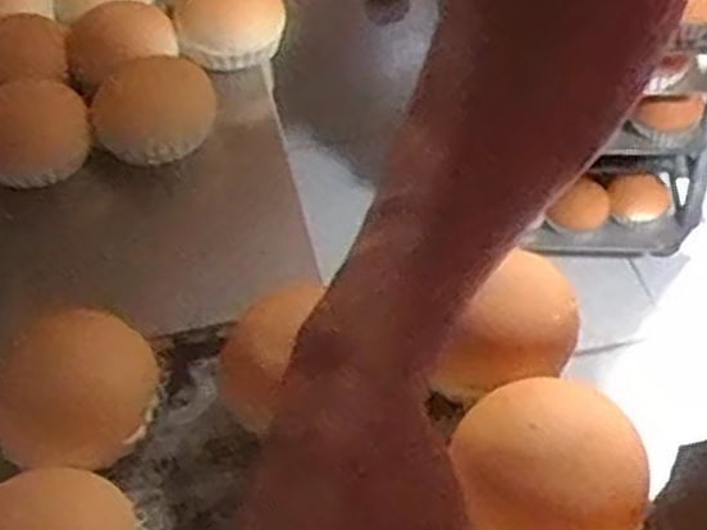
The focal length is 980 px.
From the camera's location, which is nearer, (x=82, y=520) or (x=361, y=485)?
(x=361, y=485)

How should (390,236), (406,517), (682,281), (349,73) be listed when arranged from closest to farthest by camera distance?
(406,517)
(390,236)
(682,281)
(349,73)

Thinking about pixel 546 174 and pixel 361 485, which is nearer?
pixel 361 485

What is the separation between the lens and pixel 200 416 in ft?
1.839

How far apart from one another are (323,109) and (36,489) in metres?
1.521

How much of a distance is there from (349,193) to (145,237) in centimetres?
92.9

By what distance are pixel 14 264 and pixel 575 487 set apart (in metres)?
0.480

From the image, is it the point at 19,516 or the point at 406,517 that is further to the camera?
the point at 19,516

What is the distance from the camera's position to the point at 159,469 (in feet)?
1.773

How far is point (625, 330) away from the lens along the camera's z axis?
151.9 centimetres

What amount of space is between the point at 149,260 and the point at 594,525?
0.492 metres

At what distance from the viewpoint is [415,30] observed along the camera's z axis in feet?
6.613

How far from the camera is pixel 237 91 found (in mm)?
789

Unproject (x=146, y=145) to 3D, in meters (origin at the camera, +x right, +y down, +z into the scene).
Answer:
(-0.157, -0.091, 0.735)

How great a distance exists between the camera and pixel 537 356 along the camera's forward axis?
0.507m

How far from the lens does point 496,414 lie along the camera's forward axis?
0.460 m

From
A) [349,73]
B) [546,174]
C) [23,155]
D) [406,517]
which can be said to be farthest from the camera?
[349,73]

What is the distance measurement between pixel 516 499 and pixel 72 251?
0.464 metres

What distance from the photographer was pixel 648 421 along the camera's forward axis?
1.502 metres

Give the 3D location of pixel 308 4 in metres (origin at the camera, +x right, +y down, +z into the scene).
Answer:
(-0.097, -0.557, 2.091)

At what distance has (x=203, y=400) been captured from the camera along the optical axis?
56.7cm

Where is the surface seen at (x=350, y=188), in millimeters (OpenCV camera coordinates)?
(-6, -134, 1721)

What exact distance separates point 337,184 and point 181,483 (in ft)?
3.949
